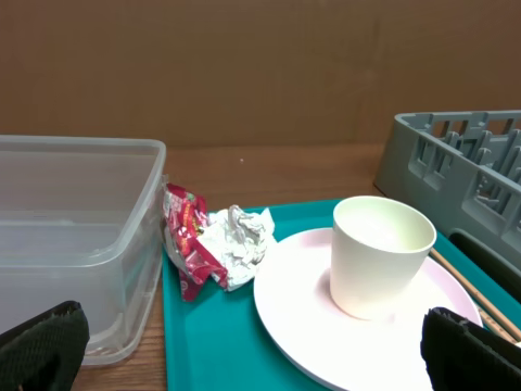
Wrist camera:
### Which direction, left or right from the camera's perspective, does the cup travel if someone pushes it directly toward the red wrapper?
left

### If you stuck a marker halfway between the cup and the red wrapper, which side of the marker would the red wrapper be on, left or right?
left

